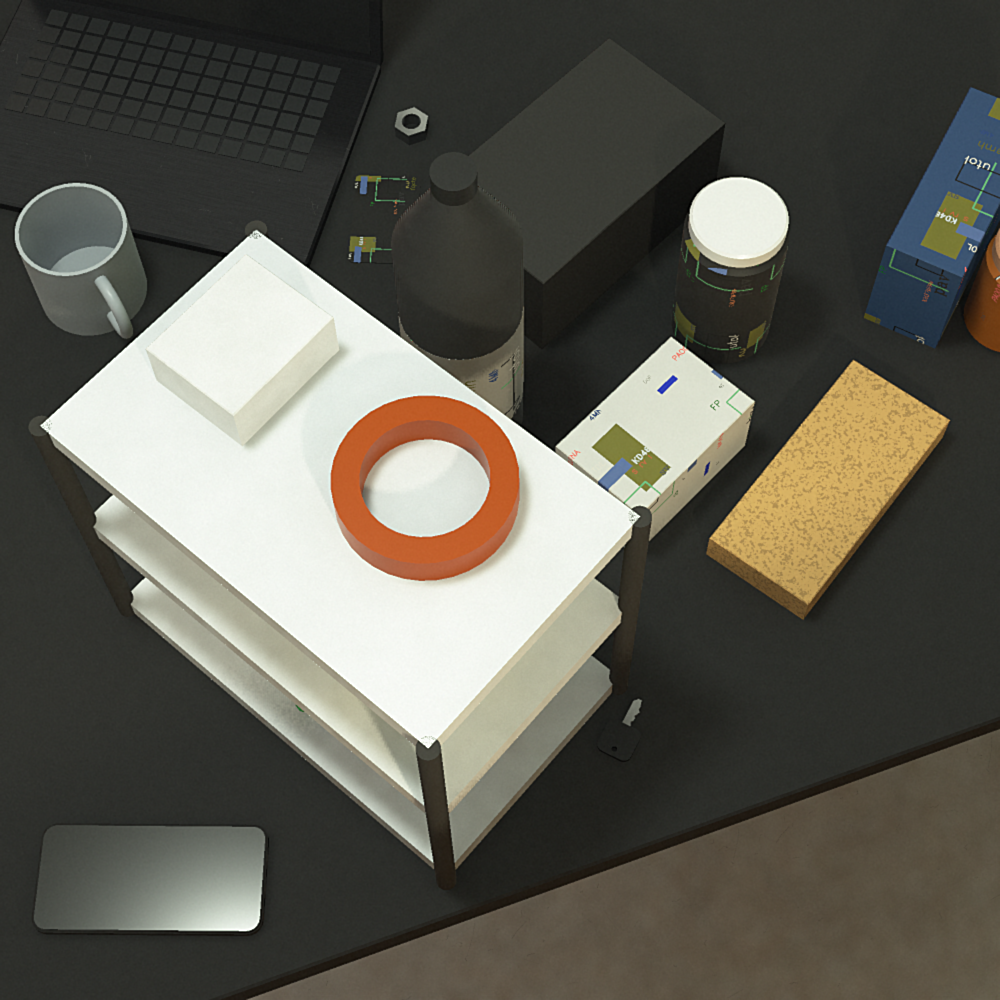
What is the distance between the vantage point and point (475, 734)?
116.2cm

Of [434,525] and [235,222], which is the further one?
[235,222]

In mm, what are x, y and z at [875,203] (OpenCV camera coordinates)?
(309, -244, 1519)

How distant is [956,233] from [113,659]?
700 mm

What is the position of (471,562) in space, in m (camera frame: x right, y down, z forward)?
(-0.016, 0.036, 1.060)

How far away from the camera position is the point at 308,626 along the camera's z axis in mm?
1054

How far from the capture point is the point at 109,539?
1.23 metres

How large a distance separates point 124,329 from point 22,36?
0.34 metres

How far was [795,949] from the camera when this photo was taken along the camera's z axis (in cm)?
206.9

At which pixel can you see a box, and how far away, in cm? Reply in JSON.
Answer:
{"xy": [827, 488], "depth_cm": 137.0}

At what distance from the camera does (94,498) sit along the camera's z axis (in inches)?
55.31

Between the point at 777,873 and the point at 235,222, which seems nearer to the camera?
the point at 235,222

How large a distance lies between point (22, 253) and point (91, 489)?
186mm

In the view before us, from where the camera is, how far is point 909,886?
209.9 centimetres

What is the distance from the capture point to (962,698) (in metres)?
1.33

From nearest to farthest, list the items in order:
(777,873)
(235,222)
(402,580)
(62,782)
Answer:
(402,580), (62,782), (235,222), (777,873)

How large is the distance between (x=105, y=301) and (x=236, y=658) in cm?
31.2

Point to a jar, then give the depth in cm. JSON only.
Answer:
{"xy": [729, 269], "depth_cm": 133.4}

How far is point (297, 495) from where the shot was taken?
42.97 inches
